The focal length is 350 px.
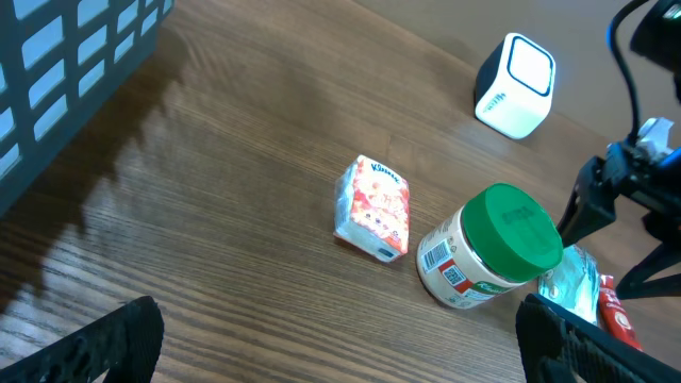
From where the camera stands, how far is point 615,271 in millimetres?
403

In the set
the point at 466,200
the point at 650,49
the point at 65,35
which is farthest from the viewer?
the point at 466,200

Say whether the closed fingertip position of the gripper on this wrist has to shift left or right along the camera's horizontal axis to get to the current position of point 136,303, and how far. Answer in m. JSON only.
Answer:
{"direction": "left", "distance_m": 0.050}

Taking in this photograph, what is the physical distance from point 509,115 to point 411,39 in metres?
0.197

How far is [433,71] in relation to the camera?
50.8cm

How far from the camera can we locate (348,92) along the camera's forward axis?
38.6 centimetres

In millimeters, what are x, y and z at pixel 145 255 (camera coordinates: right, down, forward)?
(-115, 37, 201)

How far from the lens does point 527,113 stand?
0.453m

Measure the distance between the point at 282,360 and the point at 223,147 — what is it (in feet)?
0.528

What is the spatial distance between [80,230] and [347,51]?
35.1cm

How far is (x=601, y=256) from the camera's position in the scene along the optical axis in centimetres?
40.8

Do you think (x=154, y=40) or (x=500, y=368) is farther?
(x=154, y=40)

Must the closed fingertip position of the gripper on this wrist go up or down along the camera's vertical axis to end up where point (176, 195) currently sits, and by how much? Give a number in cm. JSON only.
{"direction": "up", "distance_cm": 3.2}

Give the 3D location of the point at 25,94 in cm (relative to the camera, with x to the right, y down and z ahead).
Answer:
(-12.9, -4.0, 14.0)

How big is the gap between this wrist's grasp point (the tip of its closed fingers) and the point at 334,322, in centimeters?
14.1

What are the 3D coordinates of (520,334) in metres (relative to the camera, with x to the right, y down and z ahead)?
(0.048, 0.038, 0.092)

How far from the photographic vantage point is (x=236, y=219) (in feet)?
0.785

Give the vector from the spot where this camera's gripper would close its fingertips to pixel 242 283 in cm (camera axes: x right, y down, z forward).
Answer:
(-6.1, 2.3, 12.0)

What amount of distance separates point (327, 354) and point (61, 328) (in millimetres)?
140

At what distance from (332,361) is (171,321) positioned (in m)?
0.096

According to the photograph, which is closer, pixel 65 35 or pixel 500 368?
pixel 65 35

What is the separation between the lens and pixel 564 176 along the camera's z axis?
19.39 inches

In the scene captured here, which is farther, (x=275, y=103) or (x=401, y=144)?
(x=401, y=144)

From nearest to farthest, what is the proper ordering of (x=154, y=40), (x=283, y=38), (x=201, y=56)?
(x=154, y=40) → (x=201, y=56) → (x=283, y=38)

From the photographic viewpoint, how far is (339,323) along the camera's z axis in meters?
0.227

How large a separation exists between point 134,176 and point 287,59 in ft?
0.704

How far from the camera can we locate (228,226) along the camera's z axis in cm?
23.4
